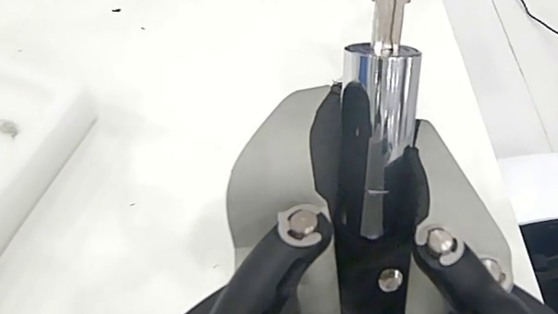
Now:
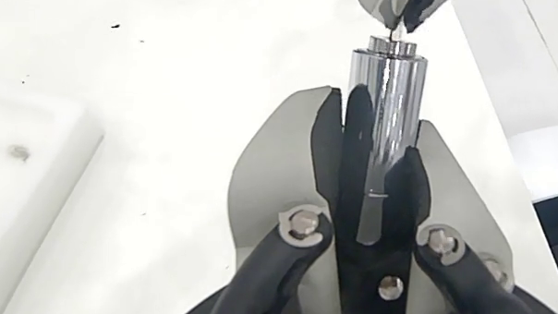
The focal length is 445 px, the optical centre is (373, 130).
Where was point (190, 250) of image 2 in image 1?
[179, 245]
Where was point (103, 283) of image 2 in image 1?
[85, 272]
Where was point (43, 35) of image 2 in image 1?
[40, 11]
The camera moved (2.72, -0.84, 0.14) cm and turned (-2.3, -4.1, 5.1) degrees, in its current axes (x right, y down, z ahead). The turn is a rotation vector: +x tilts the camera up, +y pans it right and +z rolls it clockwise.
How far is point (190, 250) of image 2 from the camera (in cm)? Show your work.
In image 1: (179, 245)
Lens distortion: small
With the camera's turn undone = (179, 245) rotated by (2.3, 4.1, -5.1) degrees = (227, 238)
Disparity in x = 227 - 190 = 37 px
Pixels from centre = 227 - 373 = -146 px
Depth = (focal length × move right - pixels from centre × move ahead) / disparity = (445 × 2.72 - (-146) × 0.14) / 37 = (1210.4 - (-20.44)) / 37 = 1230.84 / 37 = 33.3 cm
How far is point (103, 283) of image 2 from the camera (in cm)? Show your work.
In image 1: (85, 272)
Lens distortion: too large to triangulate
Depth by eye ≈ 31.1 cm
